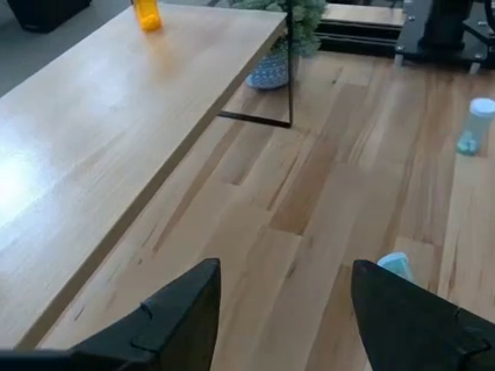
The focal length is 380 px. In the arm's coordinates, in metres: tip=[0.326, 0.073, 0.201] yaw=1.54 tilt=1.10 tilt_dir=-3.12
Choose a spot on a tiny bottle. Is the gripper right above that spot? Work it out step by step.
Tiny bottle: at (482, 109)
Going straight down, the gripper lands: below the image
Gap right in the image ≈ 0.212 m
Gap up in the image ≈ 0.290 m
Image right, in the arm's axes = (cos(yaw), sin(yaw)) = (cos(1.54), sin(1.54)) = (0.031, 1.000)
Image up, in the arm's axes = (-sin(yaw), cos(yaw)) = (-1.000, 0.031)
Move = gap right * image right + gap up * image up = 0.212 * (0.031, 1.000) + 0.290 * (-1.000, 0.031) = (-0.283, 0.221) m
Target = tip + move = (0.326, 0.073) + (-0.283, 0.221) = (0.043, 0.294) m
Length of the move = sqrt((-0.283)^2 + 0.221^2) = 0.359 m
Lined up (within 0.02 m)? 0.359 >= 0.02, so no
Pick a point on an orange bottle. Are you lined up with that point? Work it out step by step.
Orange bottle: at (149, 18)
Going straight down, the gripper lands: below the image
Gap right in the image ≈ -0.132 m
Gap up in the image ≈ 0.355 m
Image right, in the arm's axes = (cos(yaw), sin(yaw)) = (cos(1.54), sin(1.54)) = (0.031, 1.000)
Image up, in the arm's axes = (-sin(yaw), cos(yaw)) = (-1.000, 0.031)
Move = gap right * image right + gap up * image up = -0.132 * (0.031, 1.000) + 0.355 * (-1.000, 0.031) = (-0.359, -0.121) m
Target = tip + move = (0.326, 0.073) + (-0.359, -0.121) = (-0.033, -0.048) m
Length of the move = sqrt((-0.359)^2 + (-0.121)^2) = 0.379 m
Lined up (within 0.02 m)? 0.379 >= 0.02, so no
